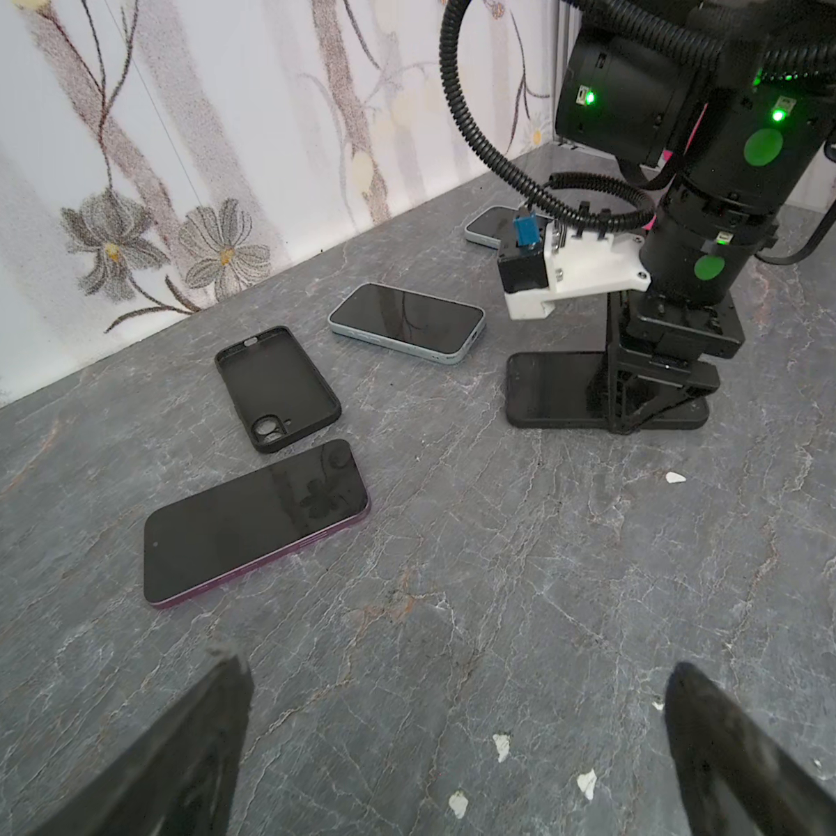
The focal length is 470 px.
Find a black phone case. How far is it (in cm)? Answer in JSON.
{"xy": [285, 402], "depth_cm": 40.1}
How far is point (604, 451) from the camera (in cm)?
33.8
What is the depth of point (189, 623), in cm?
28.4
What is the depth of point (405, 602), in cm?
27.9
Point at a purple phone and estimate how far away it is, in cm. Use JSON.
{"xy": [243, 524], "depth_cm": 31.7}
